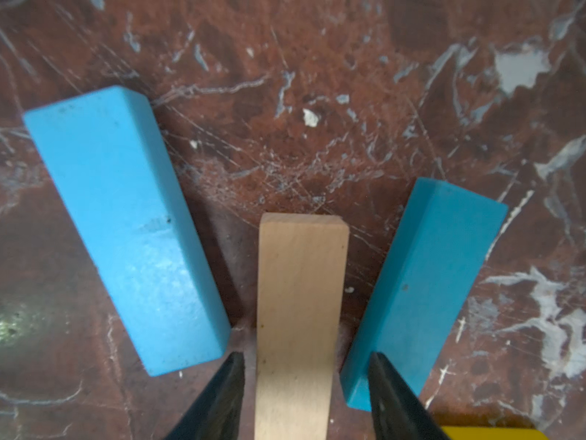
**Question:** Tell me the distance from the camera to the spot at column 551, row 351. (Unit: m)
**Answer:** 0.117

**Question:** Depth estimate for the spot at column 223, row 285, please. (Unit: m)
**Answer:** 0.099

**Question:** Camera distance of the light-blue block located at column 123, row 228 in m?
**Answer:** 0.079

